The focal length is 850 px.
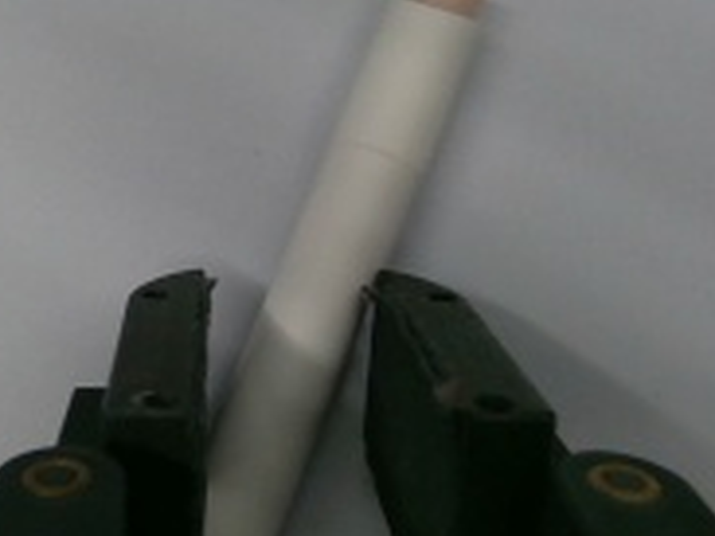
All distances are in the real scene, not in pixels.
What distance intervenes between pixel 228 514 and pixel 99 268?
0.122 feet

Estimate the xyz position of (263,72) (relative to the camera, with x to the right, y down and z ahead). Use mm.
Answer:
(-13, -28, 120)

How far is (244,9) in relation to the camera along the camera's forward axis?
121mm

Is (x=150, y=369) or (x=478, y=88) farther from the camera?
(x=478, y=88)

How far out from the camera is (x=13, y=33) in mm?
116

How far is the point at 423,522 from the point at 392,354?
17mm

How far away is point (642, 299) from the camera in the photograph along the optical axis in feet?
0.40

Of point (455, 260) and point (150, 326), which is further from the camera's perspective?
point (455, 260)

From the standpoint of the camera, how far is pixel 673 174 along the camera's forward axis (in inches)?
4.88

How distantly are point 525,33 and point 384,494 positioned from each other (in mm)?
67

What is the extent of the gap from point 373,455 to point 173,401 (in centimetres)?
4.4

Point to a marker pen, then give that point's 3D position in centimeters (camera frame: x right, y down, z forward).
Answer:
[353, 228], at (-0.1, -0.5, 11.4)

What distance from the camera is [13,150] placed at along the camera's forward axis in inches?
4.48

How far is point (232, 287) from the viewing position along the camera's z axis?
11.4 centimetres

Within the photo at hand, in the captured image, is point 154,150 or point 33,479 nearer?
point 33,479

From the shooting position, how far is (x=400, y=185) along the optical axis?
11.6cm

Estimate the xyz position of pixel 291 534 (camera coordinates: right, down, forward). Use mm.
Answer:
(-9, 35, 110)

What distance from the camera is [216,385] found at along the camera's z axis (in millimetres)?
110
